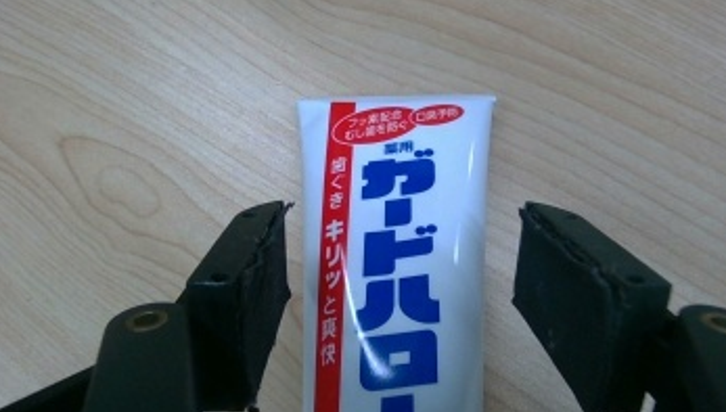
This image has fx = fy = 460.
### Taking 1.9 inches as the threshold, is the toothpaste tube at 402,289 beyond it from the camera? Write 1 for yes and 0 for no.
1

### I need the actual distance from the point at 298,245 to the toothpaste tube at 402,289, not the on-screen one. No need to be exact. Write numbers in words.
two inches

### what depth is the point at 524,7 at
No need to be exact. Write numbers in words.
six inches

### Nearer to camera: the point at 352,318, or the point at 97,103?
the point at 352,318

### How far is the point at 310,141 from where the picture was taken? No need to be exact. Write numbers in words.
five inches

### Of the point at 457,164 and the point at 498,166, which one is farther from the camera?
the point at 498,166

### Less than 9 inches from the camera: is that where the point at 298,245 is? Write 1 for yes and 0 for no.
1

